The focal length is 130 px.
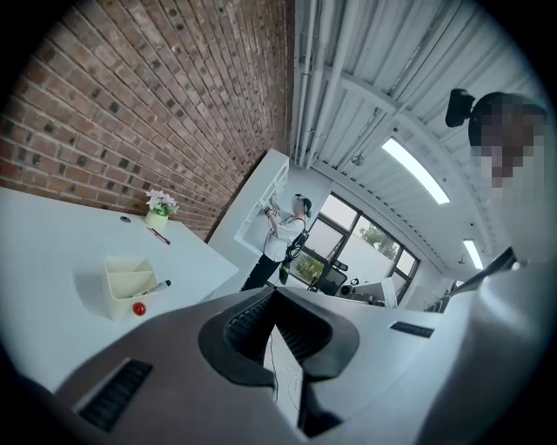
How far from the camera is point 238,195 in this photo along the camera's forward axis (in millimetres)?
1454

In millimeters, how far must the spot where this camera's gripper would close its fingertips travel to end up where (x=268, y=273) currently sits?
1632

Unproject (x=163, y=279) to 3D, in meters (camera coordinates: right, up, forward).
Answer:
(-0.391, -0.195, 0.343)

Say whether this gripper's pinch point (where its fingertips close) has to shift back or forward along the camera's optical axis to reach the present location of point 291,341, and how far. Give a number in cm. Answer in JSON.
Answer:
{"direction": "back", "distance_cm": 2.7}

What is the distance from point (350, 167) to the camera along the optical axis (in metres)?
2.309

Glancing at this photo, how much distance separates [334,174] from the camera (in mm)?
2643

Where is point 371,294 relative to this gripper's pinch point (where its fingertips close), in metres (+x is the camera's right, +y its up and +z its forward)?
(0.143, -0.062, 0.059)

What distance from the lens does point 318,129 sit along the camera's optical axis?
1527 mm

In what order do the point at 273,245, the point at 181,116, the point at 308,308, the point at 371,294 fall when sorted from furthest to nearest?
the point at 273,245 > the point at 181,116 > the point at 371,294 > the point at 308,308

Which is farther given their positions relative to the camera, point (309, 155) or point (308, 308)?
point (309, 155)

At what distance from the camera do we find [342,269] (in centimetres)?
239.6

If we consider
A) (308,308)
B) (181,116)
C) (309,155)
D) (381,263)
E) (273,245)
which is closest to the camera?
(308,308)

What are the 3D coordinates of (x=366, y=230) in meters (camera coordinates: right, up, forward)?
(2.184, -0.197, 2.841)

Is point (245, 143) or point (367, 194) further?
point (367, 194)

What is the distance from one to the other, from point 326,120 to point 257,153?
1.275 metres

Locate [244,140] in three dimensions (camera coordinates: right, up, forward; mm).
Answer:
(-301, 766, 1080)

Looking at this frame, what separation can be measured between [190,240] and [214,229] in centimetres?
84.5

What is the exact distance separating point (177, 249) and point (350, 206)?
3277 millimetres

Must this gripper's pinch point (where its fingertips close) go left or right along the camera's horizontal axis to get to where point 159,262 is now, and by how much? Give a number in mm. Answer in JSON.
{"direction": "left", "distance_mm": 462}

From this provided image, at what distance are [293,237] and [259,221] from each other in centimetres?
84.4

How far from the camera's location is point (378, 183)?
7.190 feet

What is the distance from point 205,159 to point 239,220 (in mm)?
753

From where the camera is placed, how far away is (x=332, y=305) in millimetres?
73

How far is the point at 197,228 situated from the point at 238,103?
1152 millimetres

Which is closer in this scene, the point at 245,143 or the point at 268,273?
the point at 245,143

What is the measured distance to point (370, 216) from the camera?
9.207 ft

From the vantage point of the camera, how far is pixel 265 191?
4.812 feet
